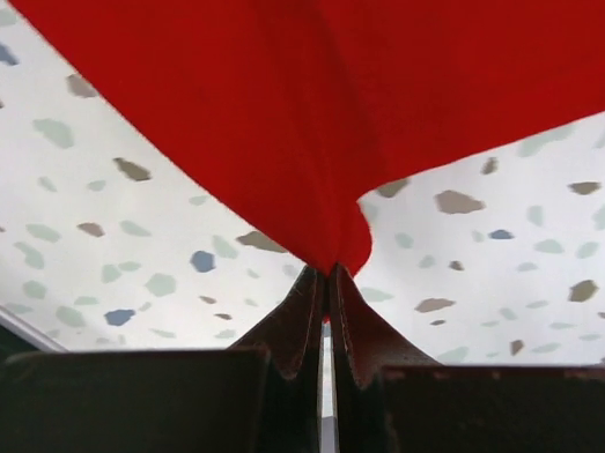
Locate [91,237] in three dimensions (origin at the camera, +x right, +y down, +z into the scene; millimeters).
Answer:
(-100, 5, 222)

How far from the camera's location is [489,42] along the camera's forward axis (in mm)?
146

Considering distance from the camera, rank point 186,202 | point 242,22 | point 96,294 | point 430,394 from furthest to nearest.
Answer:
point 96,294, point 186,202, point 242,22, point 430,394

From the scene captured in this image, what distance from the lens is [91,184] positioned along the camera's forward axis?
0.653 ft

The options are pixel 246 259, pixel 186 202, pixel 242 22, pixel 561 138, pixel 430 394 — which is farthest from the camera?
pixel 246 259

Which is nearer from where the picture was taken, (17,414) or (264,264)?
(17,414)

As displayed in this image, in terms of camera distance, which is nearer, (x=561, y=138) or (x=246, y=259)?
(x=561, y=138)

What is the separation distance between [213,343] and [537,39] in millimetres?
234

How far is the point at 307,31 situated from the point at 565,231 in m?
0.153

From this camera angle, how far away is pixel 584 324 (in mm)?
258

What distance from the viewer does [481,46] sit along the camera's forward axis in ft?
0.482

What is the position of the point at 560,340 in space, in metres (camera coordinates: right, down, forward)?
(0.159, 0.070, 0.271)

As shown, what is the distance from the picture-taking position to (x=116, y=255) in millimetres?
231

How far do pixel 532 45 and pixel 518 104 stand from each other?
0.072 ft

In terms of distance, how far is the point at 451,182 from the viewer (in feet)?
0.625

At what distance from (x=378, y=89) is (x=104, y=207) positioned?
132 millimetres

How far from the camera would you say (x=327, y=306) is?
10.9 cm

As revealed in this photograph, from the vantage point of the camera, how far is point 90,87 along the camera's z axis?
0.551 ft

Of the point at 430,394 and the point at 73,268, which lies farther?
the point at 73,268

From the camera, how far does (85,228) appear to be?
218mm

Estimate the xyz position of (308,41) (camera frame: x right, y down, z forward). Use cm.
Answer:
(0.2, -6.0, 14.5)

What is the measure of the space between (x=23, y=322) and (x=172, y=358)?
0.288m

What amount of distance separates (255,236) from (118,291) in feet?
0.290
